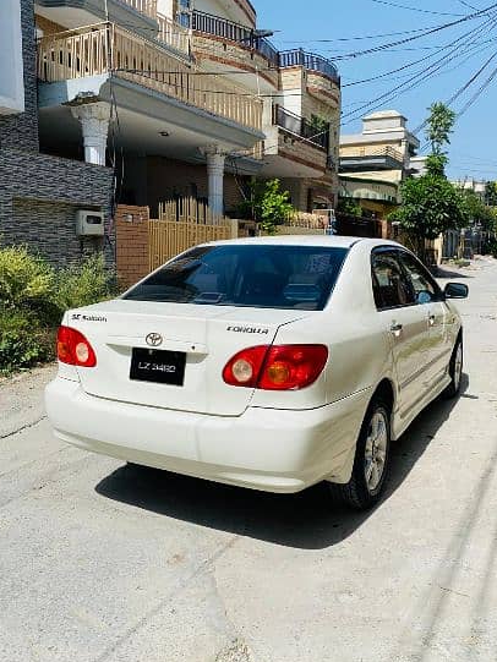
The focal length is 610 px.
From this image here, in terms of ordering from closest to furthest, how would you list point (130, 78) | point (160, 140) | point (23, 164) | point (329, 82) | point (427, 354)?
point (427, 354), point (23, 164), point (130, 78), point (160, 140), point (329, 82)

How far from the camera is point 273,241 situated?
4.22 m

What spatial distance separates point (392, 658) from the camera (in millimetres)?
2333

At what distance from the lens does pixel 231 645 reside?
7.92 feet

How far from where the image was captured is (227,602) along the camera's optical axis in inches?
107

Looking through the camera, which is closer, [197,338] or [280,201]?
[197,338]

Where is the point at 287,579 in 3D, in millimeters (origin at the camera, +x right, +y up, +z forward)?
(183, -1179, 2884)

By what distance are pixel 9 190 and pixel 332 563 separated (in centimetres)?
840

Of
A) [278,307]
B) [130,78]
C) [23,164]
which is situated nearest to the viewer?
[278,307]

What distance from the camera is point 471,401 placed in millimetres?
6161

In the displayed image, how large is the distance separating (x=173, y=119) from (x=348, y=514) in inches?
475

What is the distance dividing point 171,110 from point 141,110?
3.38 ft

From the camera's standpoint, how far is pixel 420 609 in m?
2.65

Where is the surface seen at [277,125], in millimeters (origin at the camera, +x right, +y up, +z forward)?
(960, 6851, 20410)

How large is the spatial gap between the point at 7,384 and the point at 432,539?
191 inches

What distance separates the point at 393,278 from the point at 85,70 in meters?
10.1

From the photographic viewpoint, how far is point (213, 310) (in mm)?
3373

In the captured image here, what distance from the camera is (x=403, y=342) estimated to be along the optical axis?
13.3 feet

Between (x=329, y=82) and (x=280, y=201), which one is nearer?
(x=280, y=201)

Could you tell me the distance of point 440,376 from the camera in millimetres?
5324

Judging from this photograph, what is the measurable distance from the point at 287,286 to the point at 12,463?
2.39m

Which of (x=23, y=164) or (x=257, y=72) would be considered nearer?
(x=23, y=164)

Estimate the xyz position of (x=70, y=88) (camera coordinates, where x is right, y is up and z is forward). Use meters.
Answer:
(-3.51, 4.78, 12.14)
